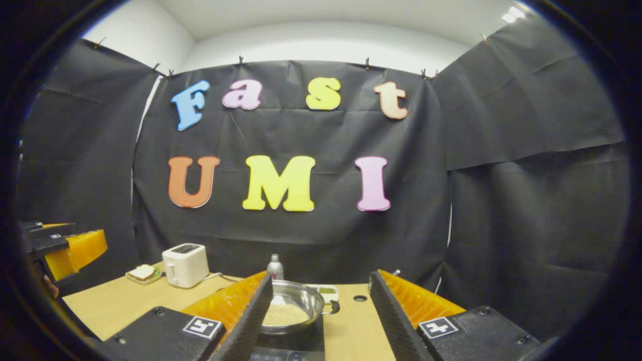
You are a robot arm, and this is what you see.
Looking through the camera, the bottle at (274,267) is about 27.7 inches away.
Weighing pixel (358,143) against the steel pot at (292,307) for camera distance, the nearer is the steel pot at (292,307).
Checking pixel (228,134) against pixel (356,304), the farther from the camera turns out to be pixel (228,134).
